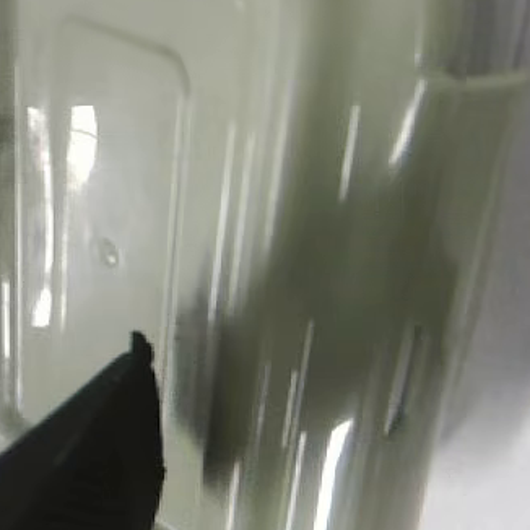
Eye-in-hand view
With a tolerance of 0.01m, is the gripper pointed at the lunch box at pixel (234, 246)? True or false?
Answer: false
